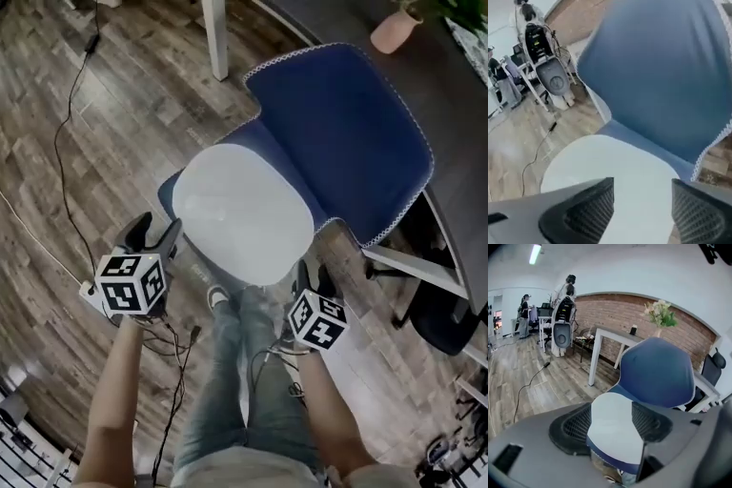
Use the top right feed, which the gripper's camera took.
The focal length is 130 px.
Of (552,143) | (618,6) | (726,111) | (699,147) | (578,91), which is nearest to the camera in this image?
(726,111)

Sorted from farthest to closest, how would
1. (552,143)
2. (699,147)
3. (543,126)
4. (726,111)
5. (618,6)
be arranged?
(543,126) → (552,143) → (618,6) → (699,147) → (726,111)

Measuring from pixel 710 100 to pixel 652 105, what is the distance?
0.137 meters

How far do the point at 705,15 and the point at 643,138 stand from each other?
346 millimetres

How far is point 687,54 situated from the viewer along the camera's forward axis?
6.26 inches

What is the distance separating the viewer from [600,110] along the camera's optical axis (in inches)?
37.20

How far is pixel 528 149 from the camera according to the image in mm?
1434

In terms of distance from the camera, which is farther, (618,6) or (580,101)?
(580,101)

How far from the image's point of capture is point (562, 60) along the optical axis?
1501 mm

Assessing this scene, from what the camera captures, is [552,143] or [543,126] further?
[543,126]

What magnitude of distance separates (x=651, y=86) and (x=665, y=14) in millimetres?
142

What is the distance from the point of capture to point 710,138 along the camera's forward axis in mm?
186

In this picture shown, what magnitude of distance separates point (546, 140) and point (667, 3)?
1.536 m

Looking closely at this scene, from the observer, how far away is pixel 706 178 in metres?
0.570

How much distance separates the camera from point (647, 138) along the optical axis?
1.245ft

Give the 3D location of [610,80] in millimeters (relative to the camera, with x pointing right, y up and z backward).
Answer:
(0, 119, -369)

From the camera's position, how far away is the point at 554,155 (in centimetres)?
118.8

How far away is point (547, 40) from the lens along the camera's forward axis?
49.86 inches

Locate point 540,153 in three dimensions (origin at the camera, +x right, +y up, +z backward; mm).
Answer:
(-712, -319, -1291)

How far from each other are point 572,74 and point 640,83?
8.191ft

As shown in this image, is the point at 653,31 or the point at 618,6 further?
the point at 618,6

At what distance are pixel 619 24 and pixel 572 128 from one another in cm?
122.6

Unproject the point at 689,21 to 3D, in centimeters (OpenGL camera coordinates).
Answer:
(11.1, 15.4, -13.8)
